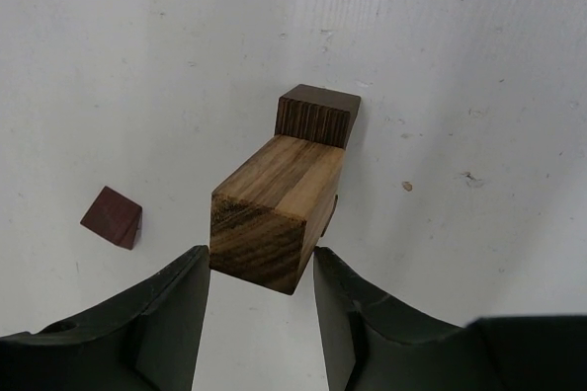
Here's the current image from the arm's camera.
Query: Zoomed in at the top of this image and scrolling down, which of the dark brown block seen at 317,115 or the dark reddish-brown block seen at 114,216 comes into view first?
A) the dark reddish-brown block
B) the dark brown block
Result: B)
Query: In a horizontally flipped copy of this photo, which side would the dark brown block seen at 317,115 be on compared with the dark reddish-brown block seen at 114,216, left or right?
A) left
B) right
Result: A)
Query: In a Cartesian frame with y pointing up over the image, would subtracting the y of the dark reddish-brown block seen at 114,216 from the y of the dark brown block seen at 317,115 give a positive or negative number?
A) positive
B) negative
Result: A)
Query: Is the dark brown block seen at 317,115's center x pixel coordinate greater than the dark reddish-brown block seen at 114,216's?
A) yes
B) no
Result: A)
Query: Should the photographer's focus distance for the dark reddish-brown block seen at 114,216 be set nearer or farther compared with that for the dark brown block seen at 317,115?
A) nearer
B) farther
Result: B)
